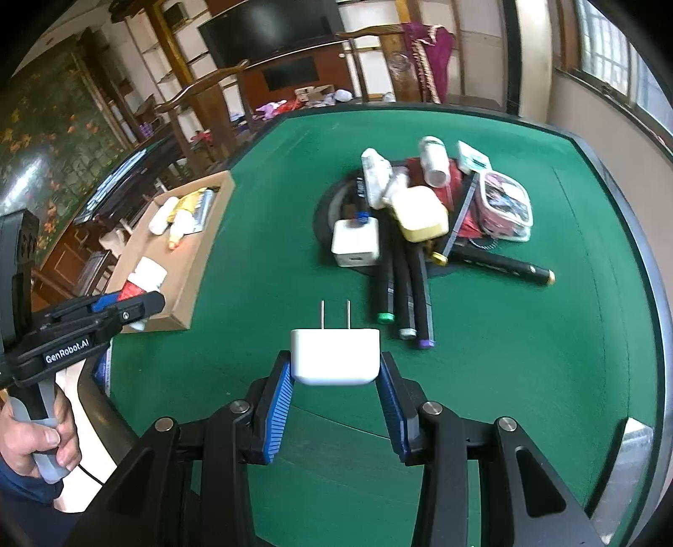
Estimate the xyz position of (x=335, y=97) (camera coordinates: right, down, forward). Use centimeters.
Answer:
(2.5, -159.8, 171.7)

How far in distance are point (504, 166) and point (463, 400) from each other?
368 mm

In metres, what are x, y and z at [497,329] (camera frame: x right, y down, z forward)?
(0.150, 0.036, 0.199)

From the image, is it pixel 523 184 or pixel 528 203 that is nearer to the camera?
pixel 528 203

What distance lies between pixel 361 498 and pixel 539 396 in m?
0.171

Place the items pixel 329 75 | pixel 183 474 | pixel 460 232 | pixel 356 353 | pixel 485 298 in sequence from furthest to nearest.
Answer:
pixel 329 75
pixel 460 232
pixel 485 298
pixel 356 353
pixel 183 474

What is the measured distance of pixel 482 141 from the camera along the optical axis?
1.215 ft

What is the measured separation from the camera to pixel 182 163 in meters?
2.200

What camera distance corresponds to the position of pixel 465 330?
207mm

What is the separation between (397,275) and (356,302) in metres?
0.047

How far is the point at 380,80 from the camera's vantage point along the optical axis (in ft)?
5.280

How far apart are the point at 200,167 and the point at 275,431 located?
40.12 inches

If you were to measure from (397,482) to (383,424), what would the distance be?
0.051m

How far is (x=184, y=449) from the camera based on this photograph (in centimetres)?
5.8

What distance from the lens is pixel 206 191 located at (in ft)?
1.343

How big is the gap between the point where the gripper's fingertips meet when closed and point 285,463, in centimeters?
12.9

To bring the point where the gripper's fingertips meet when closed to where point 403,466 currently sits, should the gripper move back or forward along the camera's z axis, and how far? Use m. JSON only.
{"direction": "forward", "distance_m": 0.031}

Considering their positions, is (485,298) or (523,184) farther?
(523,184)

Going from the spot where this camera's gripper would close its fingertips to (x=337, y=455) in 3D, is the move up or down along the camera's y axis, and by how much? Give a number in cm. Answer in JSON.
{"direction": "down", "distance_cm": 9.7}

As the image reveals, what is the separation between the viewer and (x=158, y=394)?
0.242 metres

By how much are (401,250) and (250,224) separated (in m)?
0.231

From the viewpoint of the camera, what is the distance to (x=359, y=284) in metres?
0.261

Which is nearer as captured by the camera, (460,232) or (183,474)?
(183,474)

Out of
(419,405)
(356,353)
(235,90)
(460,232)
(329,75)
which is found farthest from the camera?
(235,90)

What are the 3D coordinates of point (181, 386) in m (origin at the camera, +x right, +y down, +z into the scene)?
(-0.170, 0.109, 0.242)

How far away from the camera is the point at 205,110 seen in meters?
0.686

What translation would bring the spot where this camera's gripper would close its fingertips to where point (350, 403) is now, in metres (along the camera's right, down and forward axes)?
(0.014, 0.058, 0.070)
